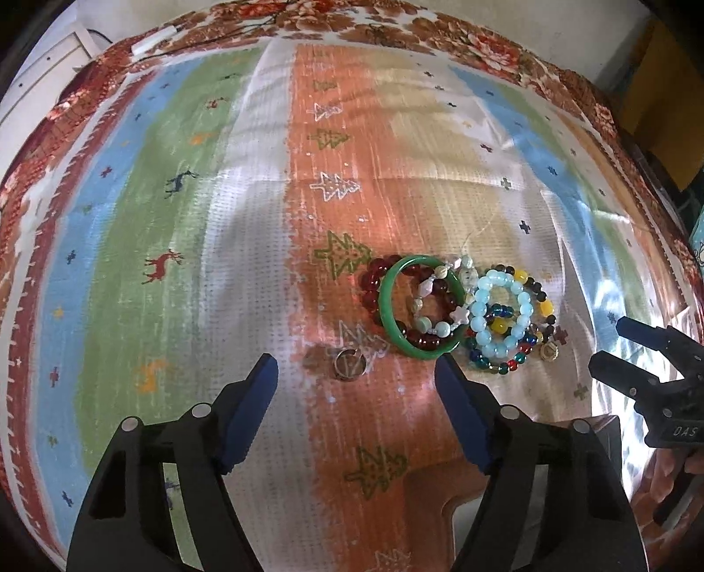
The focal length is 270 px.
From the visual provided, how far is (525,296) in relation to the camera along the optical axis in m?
0.195

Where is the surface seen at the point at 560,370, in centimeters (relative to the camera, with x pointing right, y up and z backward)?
(18.2, -7.1, -18.3)

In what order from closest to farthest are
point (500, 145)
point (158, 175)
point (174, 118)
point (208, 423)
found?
point (208, 423) → point (158, 175) → point (174, 118) → point (500, 145)

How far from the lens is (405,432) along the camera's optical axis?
153 mm

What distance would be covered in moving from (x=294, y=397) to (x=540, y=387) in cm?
19.4

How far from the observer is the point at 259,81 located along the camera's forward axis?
279 mm

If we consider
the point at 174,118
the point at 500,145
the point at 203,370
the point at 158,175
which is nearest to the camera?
the point at 203,370

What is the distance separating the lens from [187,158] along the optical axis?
0.208 meters

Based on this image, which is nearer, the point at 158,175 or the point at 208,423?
the point at 208,423

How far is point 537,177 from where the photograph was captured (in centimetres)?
27.8

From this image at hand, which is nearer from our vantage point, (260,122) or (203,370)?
(203,370)

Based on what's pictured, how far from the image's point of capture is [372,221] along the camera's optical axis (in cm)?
21.2

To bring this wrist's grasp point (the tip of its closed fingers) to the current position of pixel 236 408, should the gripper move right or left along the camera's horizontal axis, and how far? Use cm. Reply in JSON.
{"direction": "left", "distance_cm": 3.8}

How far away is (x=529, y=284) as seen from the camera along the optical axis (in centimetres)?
20.6

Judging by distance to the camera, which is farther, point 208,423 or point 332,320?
point 332,320

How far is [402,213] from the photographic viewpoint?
8.65 inches

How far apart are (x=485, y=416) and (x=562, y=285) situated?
228 millimetres

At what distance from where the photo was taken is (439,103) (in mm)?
311

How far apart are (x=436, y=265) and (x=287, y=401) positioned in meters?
0.137

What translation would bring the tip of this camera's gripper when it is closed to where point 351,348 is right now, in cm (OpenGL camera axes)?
(-0.3, -0.2, -3.9)

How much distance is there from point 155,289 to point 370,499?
20.5 cm

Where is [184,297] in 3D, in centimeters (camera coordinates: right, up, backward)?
(-12.0, -0.4, -16.0)

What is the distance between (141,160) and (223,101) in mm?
131

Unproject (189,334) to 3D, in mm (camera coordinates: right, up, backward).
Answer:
(-110, -29, -152)

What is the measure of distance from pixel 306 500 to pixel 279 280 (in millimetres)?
145

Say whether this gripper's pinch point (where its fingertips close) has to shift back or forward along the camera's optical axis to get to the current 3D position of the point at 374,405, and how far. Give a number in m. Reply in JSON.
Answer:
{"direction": "forward", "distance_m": 0.026}

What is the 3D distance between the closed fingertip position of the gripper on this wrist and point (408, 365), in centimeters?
5.5
